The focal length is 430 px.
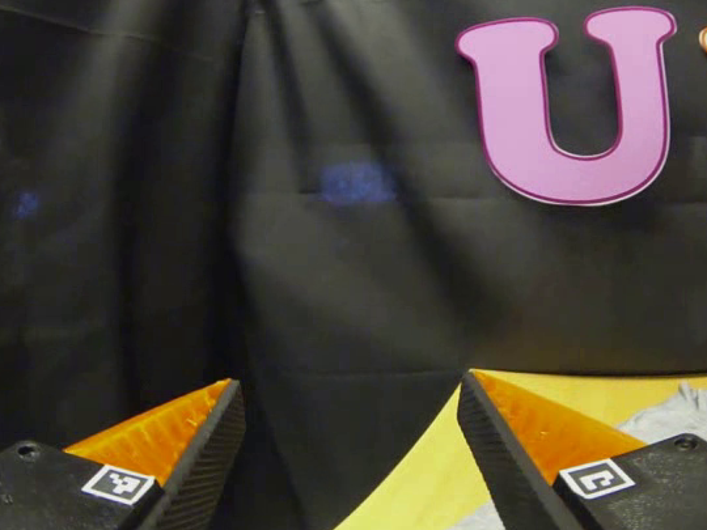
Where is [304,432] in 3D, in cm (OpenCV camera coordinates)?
(-9.3, 37.7, 76.1)

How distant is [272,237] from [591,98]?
0.541 meters

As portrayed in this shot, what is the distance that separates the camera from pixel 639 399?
492 mm

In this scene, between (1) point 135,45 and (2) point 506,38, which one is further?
(2) point 506,38

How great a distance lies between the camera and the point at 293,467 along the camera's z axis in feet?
2.674

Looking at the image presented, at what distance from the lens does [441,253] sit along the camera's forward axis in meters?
0.624

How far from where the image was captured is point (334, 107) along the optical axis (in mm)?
617

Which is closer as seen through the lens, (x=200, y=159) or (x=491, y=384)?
(x=491, y=384)

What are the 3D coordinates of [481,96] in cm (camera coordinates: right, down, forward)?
(18.5, -26.7, 53.1)

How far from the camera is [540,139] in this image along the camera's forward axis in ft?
1.688

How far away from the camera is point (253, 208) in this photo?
2.168ft

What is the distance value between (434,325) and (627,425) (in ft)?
1.177

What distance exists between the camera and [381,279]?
66.4cm

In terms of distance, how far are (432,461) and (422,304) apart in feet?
0.956

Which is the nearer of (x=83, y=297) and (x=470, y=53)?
(x=83, y=297)

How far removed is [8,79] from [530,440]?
480mm

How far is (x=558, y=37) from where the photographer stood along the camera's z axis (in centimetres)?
45.9

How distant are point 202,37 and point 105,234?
13.78 inches

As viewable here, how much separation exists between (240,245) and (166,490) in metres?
0.612

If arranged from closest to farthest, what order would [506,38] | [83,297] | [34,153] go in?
[34,153], [83,297], [506,38]

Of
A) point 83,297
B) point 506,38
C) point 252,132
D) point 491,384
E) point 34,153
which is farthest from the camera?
point 252,132

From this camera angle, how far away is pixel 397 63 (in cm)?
56.7

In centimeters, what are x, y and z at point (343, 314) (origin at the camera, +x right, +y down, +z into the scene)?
(-1.6, 9.4, 68.3)
